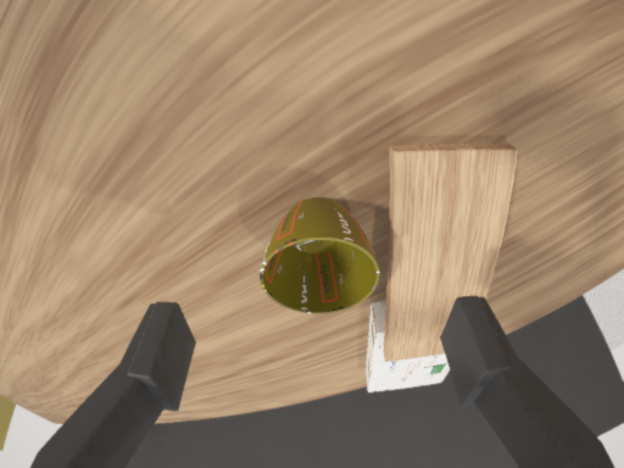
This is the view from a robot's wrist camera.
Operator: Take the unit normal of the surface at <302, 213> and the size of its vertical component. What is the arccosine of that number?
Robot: 75°.
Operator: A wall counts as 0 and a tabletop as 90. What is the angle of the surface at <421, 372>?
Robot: 90°.
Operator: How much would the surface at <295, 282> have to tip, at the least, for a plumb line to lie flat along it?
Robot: 12°.
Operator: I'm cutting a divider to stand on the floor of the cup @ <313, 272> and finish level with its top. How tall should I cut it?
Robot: 3.0 cm.
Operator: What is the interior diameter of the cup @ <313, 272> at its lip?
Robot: 4.4 cm.
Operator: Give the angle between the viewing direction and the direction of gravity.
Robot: 43°.
